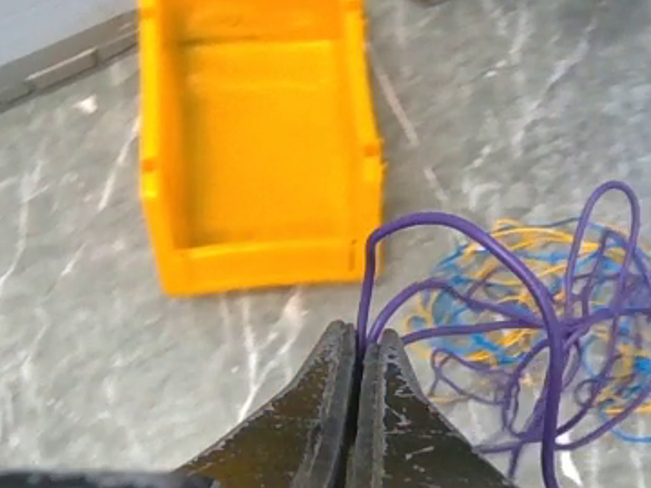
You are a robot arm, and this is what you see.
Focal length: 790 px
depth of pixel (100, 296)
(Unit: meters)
approx. 0.466 m

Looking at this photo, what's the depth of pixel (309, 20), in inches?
approx. 19.4 in

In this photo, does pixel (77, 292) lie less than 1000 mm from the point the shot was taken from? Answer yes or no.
yes

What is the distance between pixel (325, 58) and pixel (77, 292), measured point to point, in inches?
approx. 8.3 in

